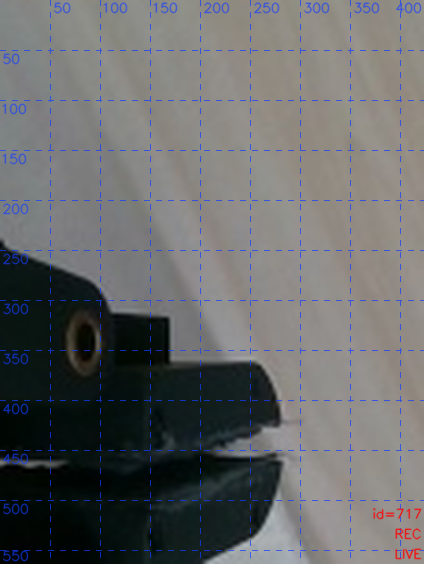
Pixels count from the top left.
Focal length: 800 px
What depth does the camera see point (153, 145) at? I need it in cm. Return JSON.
{"result_cm": 19.3}
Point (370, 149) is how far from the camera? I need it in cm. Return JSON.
{"result_cm": 22.6}
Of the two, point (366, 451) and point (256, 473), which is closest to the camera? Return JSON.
{"result": "point (256, 473)"}
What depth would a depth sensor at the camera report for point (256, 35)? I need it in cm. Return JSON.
{"result_cm": 20.7}
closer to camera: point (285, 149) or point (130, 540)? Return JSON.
{"result": "point (130, 540)"}
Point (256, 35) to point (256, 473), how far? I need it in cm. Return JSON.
{"result_cm": 13.6}
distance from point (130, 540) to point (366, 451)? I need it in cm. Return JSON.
{"result_cm": 16.3}
